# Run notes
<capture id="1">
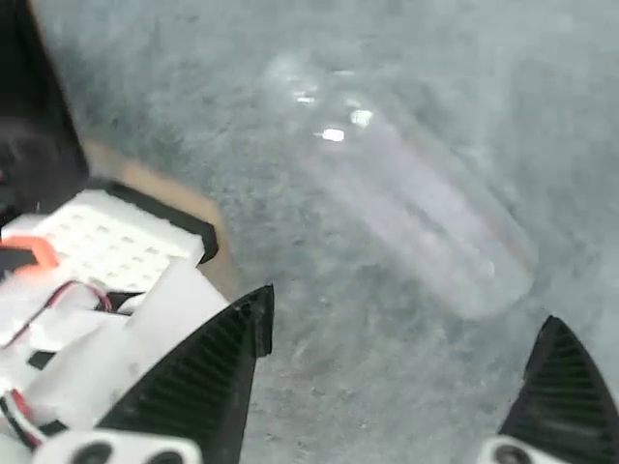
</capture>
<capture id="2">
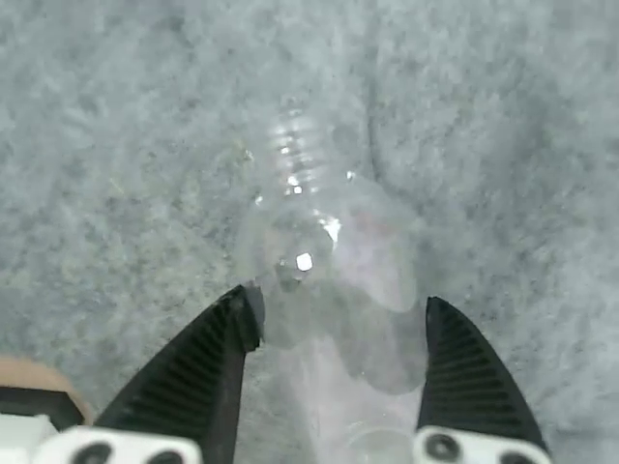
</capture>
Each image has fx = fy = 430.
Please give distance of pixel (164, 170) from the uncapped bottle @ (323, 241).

About 0.047 m apart.

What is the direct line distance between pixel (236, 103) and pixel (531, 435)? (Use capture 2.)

~0.099 m

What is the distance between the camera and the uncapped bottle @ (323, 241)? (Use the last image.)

It's roughly 0.120 m from the lens.

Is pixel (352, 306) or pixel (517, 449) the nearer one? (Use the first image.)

Pixel (517, 449).

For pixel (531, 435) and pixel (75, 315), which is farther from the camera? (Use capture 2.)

Pixel (75, 315) is further.

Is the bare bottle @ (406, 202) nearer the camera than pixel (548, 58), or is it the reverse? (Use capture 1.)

Should be pixel (548, 58).

